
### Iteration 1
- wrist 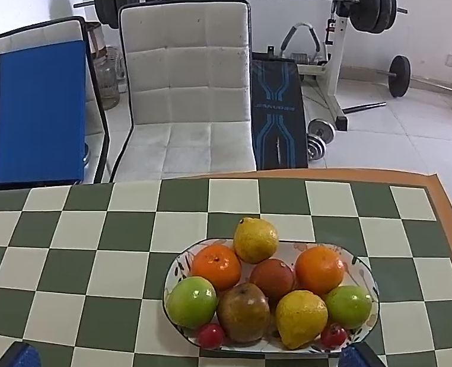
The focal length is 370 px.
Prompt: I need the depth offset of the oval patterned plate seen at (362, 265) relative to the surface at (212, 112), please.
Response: -74.5 centimetres


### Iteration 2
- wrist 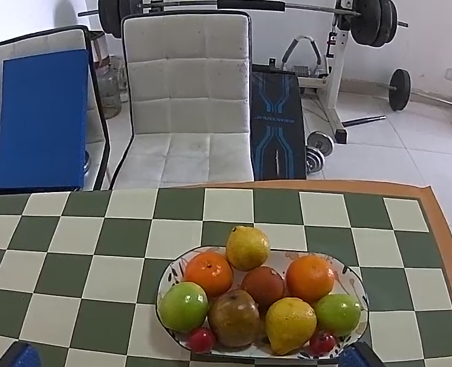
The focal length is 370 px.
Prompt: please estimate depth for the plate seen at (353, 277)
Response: 46.7 centimetres

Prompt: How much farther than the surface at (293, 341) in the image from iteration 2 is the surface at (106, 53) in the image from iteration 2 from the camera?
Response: 164.1 centimetres

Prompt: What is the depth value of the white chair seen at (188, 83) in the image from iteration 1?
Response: 114.8 centimetres

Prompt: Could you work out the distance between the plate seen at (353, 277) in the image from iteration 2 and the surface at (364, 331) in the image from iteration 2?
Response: 8.2 centimetres

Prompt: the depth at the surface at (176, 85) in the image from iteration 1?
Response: 115.3 centimetres

